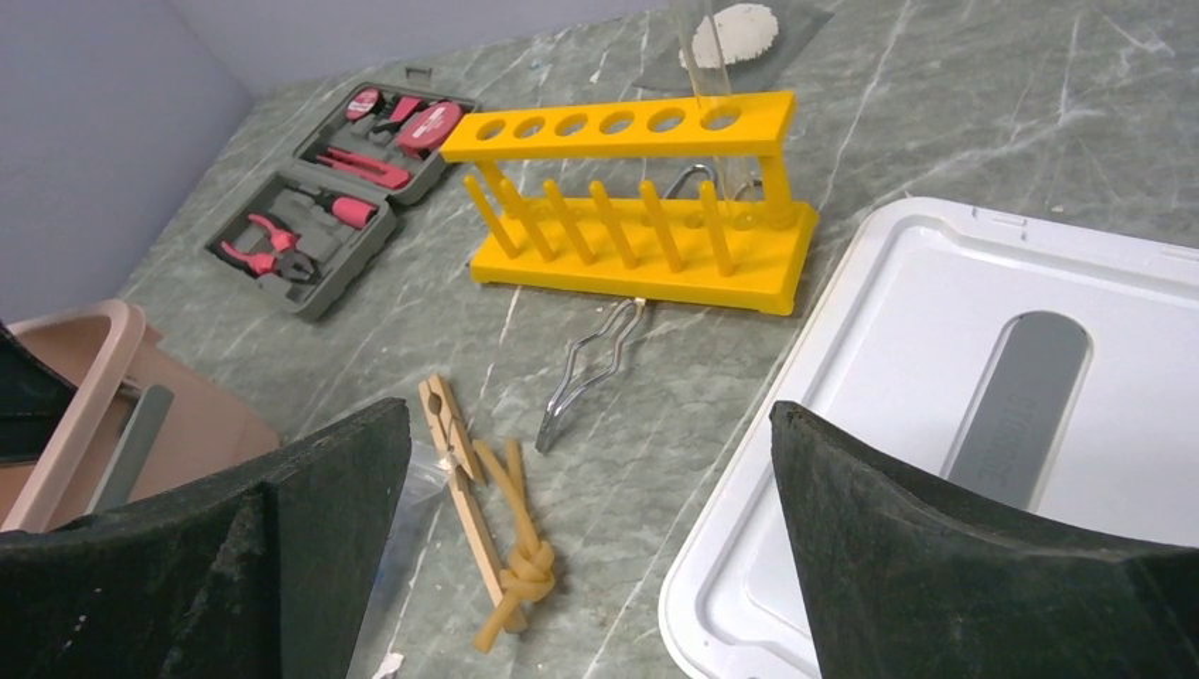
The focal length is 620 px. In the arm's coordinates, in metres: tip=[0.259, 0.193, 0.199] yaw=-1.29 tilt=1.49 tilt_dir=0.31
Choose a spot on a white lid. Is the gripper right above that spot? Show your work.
White lid: pixel (878, 425)
Where the gripper would land: (735, 580)
Error right in the image ≈ 0.077 m
Error up in the image ≈ 0.066 m
Image right, in the arm's axes = (cos(yaw), sin(yaw)) = (cos(-1.29), sin(-1.29)) = (0.277, -0.961)
Image up, in the arm's axes = (-sin(yaw), cos(yaw)) = (0.961, 0.277)
Move = error right · image right + error up · image up = 0.077 · (0.277, -0.961) + 0.066 · (0.961, 0.277) = (0.085, -0.056) m
Target = tip + move = (0.259, 0.193) + (0.085, -0.056) = (0.344, 0.137) m
Length of the move = √(0.085² + (-0.056)²) = 0.102 m
Lined up (within 0.02 m)? 0.102 ≥ 0.02, so no
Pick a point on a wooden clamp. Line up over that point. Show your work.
Wooden clamp: pixel (460, 467)
Where the gripper would land: (735, 580)
Error right in the image ≈ -0.159 m
Error up in the image ≈ 0.078 m
Image right, in the arm's axes = (cos(yaw), sin(yaw)) = (cos(-1.29), sin(-1.29)) = (0.277, -0.961)
Image up, in the arm's axes = (-sin(yaw), cos(yaw)) = (0.961, 0.277)
Move = error right · image right + error up · image up = -0.159 · (0.277, -0.961) + 0.078 · (0.961, 0.277) = (0.031, 0.174) m
Target = tip + move = (0.259, 0.193) + (0.031, 0.174) = (0.290, 0.367) m
Length of the move = √(0.031² + 0.174²) = 0.177 m
Lined up before moving (within 0.02 m)? 0.177 ≥ 0.02, so no
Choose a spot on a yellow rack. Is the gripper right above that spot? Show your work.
Yellow rack: pixel (624, 126)
Where the gripper would land: (735, 580)
Error right in the image ≈ -0.022 m
Error up in the image ≈ 0.241 m
Image right, in the arm's axes = (cos(yaw), sin(yaw)) = (cos(-1.29), sin(-1.29)) = (0.277, -0.961)
Image up, in the arm's axes = (-sin(yaw), cos(yaw)) = (0.961, 0.277)
Move = error right · image right + error up · image up = -0.022 · (0.277, -0.961) + 0.241 · (0.961, 0.277) = (0.226, 0.088) m
Target = tip + move = (0.259, 0.193) + (0.226, 0.088) = (0.485, 0.281) m
Length of the move = √(0.226² + 0.088²) = 0.243 m
Lined up (within 0.02 m)? 0.243 ≥ 0.02, so no
